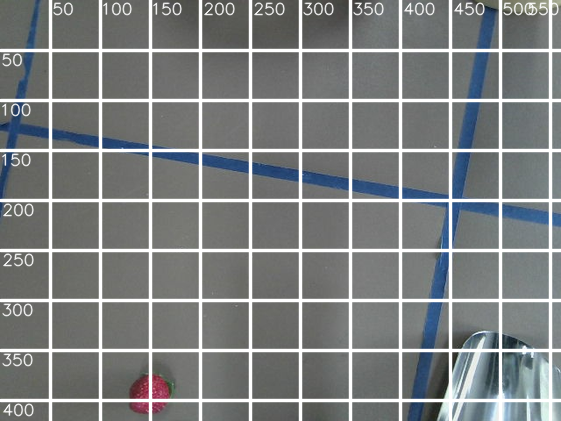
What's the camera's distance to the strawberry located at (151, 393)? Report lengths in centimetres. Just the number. 32.9
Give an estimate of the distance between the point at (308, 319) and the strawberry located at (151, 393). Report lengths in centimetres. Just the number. 14.0
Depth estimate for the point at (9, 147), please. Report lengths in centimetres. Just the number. 37.9
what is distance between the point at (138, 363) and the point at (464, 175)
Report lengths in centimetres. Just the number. 31.6
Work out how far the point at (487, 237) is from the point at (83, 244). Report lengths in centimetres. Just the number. 34.4
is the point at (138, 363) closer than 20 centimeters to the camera No
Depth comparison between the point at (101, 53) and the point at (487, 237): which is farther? point at (101, 53)
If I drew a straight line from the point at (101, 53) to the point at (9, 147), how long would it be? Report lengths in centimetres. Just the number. 12.4
